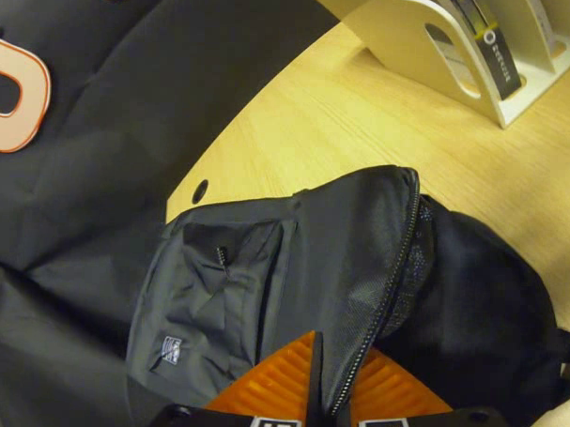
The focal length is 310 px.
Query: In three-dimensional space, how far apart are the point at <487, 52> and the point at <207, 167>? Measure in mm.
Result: 569
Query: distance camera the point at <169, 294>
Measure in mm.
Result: 327
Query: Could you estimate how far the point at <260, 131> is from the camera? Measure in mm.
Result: 522
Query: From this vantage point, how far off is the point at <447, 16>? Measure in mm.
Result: 120
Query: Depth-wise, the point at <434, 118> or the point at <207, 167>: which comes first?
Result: point at <434, 118>
